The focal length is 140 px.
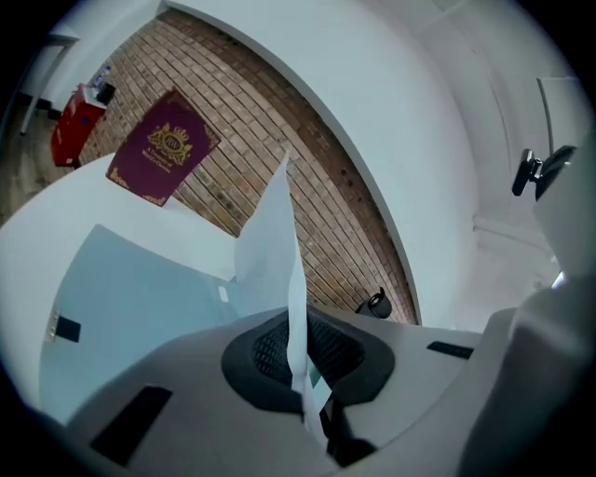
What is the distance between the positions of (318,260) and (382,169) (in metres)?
0.614

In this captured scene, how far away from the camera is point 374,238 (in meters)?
0.887

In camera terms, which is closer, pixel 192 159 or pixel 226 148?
pixel 192 159

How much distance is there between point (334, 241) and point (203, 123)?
30.81 inches

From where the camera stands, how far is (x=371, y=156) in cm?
58.6

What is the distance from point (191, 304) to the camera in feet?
0.606

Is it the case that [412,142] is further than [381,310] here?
No

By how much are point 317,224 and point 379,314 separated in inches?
31.10

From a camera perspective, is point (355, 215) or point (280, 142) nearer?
point (280, 142)

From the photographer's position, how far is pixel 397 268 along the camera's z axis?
1.036m

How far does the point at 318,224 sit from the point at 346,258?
30.5 cm

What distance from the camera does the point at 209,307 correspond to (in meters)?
0.210

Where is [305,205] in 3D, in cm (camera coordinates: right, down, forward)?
(3.7, -16.8, 72.4)

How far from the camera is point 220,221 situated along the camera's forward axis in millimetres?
645

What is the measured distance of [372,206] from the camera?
81.5cm

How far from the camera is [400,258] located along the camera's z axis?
92.3 centimetres

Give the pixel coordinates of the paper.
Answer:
[270, 238]

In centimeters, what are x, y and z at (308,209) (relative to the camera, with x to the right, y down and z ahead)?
(5.2, -15.0, 73.2)
